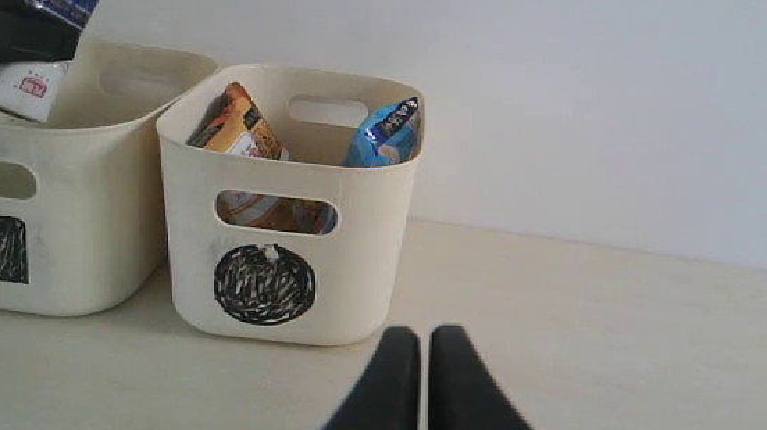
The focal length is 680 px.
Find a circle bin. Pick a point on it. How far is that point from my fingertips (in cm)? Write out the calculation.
Where the fingertips would meet: pixel (430, 371), depth: about 12.0 cm
Circle bin: pixel (335, 275), depth: about 45.7 cm
Ahead = object depth - fingertip depth = 45.7 - 12.0 = 33.7 cm
Right of the fingertips: about -6.5 cm
Down from the fingertips: about 2.5 cm
Straight-line distance = sqrt(ahead^2 + right^2 + down^2) = sqrt(33.7^2 + (-6.5)^2 + 2.5^2) = 34.4 cm
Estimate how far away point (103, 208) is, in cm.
45.8
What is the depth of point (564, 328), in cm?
55.4
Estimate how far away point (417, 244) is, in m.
0.658
